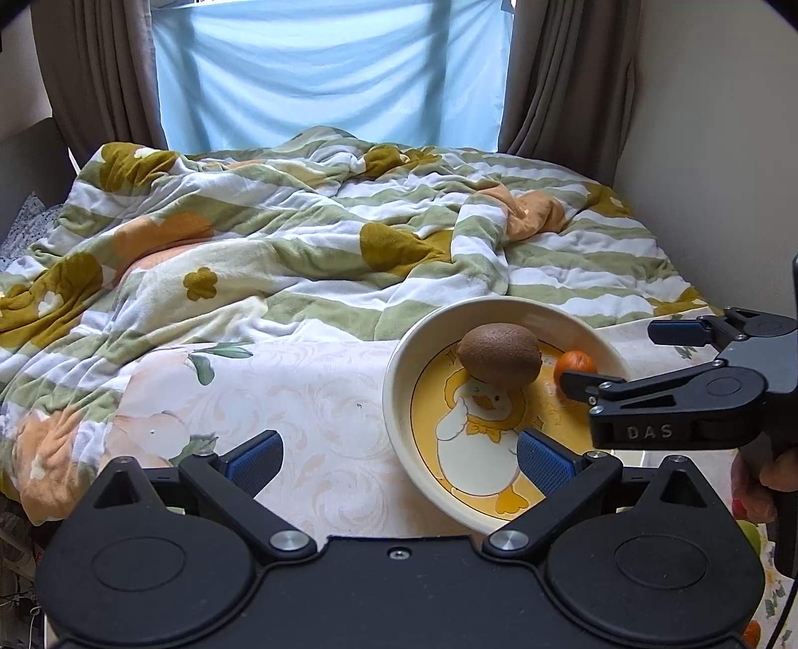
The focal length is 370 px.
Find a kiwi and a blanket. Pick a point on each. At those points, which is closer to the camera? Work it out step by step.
Kiwi: at (499, 354), depth: about 24.7 cm
Blanket: at (328, 235), depth: about 63.6 cm
Compare the depths: 24.7 < 63.6
Closer to the camera: kiwi
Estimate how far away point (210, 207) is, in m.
0.66
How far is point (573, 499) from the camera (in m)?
0.07
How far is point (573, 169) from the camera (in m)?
1.17
